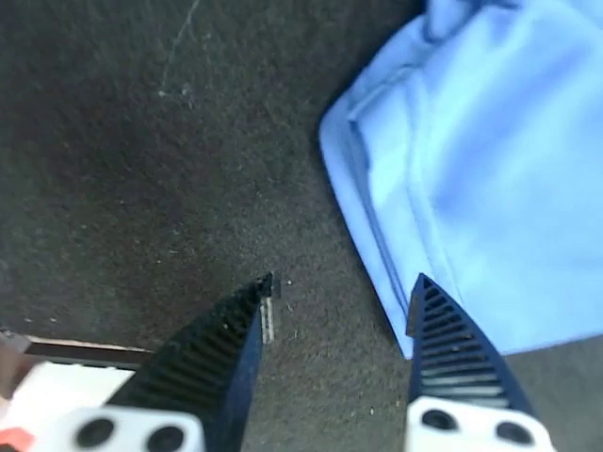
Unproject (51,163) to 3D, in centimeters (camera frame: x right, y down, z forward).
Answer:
(-8.2, -1.9, 14.3)

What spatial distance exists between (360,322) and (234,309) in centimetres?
7.2

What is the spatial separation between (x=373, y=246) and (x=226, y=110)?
0.220 feet

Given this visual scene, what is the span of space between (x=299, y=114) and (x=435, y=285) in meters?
0.064

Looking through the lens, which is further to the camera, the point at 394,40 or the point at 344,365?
the point at 344,365

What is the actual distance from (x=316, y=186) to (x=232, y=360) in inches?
2.60

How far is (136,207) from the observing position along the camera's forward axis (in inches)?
5.87

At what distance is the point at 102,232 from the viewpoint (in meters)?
0.155

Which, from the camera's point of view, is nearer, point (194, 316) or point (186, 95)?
point (186, 95)

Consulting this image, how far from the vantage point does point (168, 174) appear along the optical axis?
0.142 m

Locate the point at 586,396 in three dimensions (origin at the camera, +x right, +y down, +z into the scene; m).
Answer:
(0.122, 0.075, 0.179)

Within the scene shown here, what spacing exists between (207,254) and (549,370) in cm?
14.4

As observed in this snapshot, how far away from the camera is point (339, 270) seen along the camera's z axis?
0.156 metres

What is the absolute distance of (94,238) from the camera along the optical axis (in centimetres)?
15.7

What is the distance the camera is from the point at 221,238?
0.153 meters

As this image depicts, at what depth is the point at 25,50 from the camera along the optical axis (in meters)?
0.126

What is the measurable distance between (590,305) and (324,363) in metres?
0.103

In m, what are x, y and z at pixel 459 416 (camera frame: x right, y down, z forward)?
(0.029, 0.035, 0.077)

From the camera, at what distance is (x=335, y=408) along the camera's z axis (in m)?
0.194

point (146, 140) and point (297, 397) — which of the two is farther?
point (297, 397)

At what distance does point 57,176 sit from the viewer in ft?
0.477
